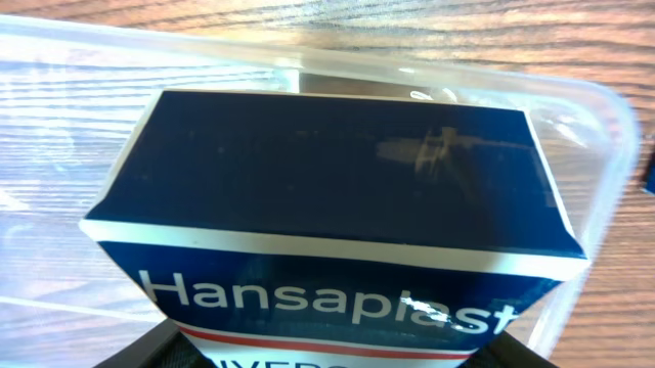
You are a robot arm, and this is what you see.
Give the depth of the spot at [553, 21] relative to the camera.

16.1 centimetres.

What's the z-distance of the spot at [637, 245] from the camera?

20.1 centimetres.

Give me the range from the camera to the spot at [596, 54].

16.5 centimetres.

Find the depth of the spot at [155, 332].

6.6 centimetres.

What distance is the spot at [68, 14] from the camera at?

17.6 centimetres.

